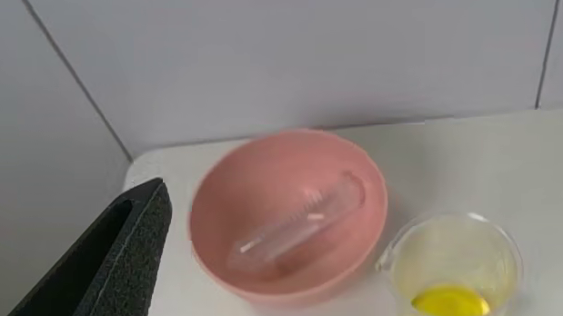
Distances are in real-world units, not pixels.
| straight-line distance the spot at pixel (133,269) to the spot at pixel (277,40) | 40 cm |
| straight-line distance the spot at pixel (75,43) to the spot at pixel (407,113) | 29 cm |
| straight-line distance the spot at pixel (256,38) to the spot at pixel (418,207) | 20 cm |
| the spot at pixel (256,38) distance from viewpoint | 49 cm |
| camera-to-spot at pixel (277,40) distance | 49 cm |
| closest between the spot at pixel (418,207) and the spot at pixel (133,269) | the spot at pixel (133,269) |
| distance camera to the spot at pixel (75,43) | 50 cm |
